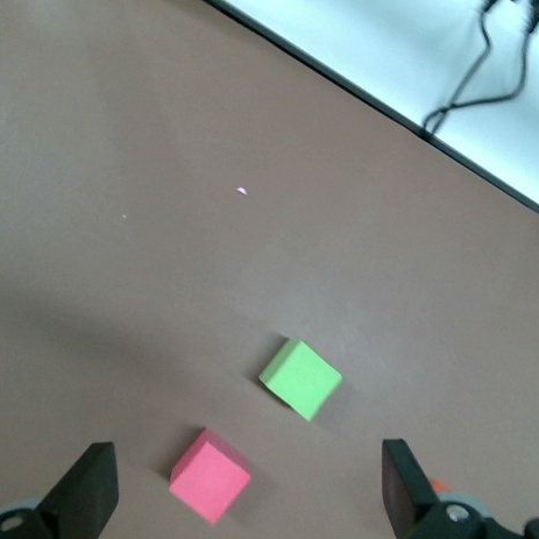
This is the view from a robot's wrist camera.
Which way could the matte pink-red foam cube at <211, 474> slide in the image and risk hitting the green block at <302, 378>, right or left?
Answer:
Right.
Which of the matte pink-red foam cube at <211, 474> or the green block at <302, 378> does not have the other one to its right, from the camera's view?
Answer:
The green block.
